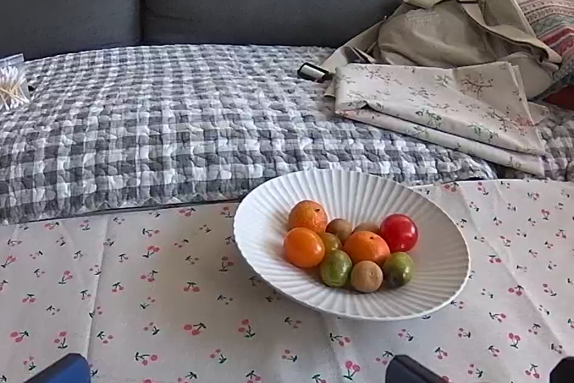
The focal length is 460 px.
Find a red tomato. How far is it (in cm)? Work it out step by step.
Position in the image: (397, 227)
Opposite edges: (388, 215), (410, 249)
Apparent size = √((410 − 388)² + (249 − 215)²) = 40 px
Real size ≈ 3.8 cm
Distance = focal length × real size / apparent size = 460 × 3.8 / 40 = 43.7 cm
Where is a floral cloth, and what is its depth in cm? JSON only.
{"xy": [475, 109], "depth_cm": 59.4}
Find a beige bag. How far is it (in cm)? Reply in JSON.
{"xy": [475, 23], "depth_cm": 67.5}
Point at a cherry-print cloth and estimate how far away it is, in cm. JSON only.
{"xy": [217, 379], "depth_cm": 33.3}
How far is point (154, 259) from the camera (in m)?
0.440
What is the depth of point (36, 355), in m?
0.345
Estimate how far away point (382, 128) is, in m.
0.548
